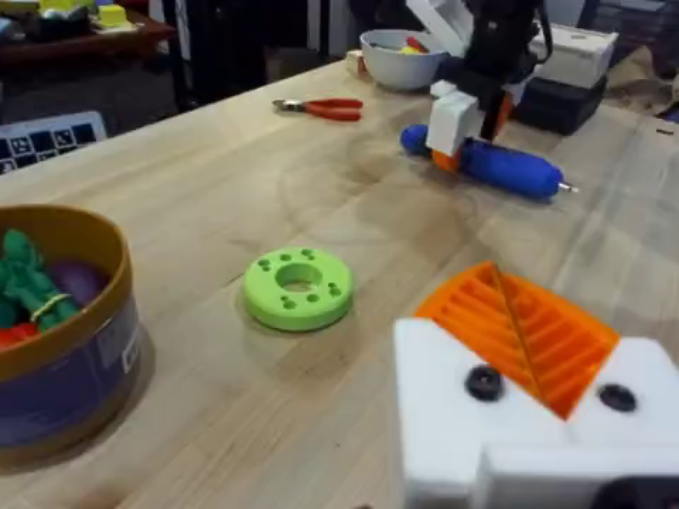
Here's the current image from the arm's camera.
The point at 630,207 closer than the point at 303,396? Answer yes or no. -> no
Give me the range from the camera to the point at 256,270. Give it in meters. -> 0.423
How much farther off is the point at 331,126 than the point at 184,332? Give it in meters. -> 0.332
